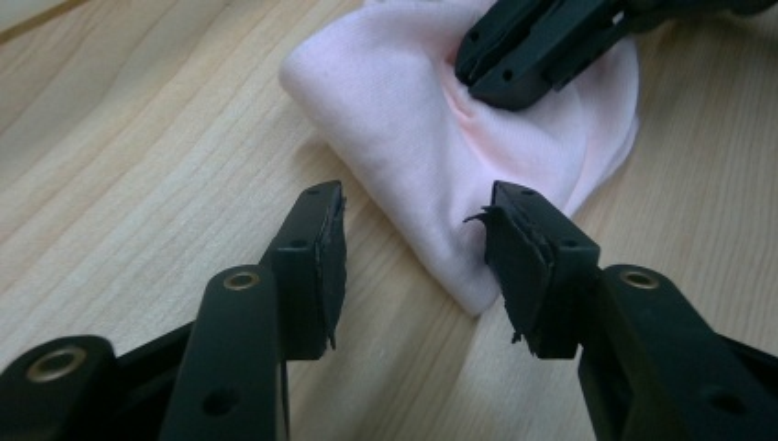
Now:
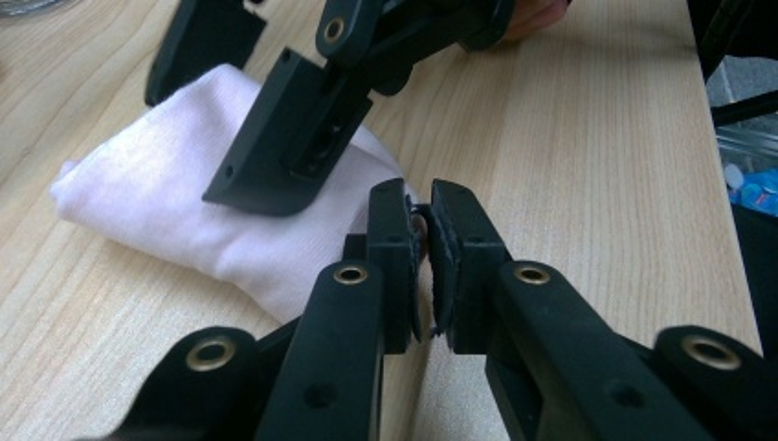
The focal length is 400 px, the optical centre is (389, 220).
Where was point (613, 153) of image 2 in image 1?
[758, 143]
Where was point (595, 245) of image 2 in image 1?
[725, 218]
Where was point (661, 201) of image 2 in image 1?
out of view
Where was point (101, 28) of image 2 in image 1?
out of view
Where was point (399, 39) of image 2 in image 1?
out of view
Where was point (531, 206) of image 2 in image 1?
[671, 169]
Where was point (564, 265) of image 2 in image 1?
[693, 226]
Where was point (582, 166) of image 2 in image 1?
[725, 146]
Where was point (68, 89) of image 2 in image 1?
out of view
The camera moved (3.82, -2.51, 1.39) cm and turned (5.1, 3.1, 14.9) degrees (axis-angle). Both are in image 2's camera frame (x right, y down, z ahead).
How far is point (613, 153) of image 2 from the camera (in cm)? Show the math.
Same point in image 1: (758, 143)
Lens distortion: small
Corrected for the turn = (758, 143) rotated by (-5.1, -3.1, -14.9) degrees = (687, 99)
Disparity in x = 687 − 613 = 74 px
Pixels from centre = 687 − 389 = 298 px
Depth = (focal length × move right − pixels from centre × move ahead) / disparity = (400 × 3.82 − 298 × 1.39) / 74 = (1528 − 414.22) / 74 = 1113.78 / 74 = 15.1 cm
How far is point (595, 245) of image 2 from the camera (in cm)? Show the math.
Same point in image 1: (725, 218)
Lens distortion: small
Corrected for the turn = (725, 218) rotated by (-5.1, -3.1, -14.9) degrees = (681, 173)
Disparity in x = 681 − 595 = 86 px
Pixels from centre = 681 − 389 = 292 px
Depth = (focal length × move right − pixels from centre × move ahead) / disparity = (400 × 3.82 − 292 × 1.39) / 86 = (1528 − 405.88) / 86 = 1122.12 / 86 = 13.0 cm
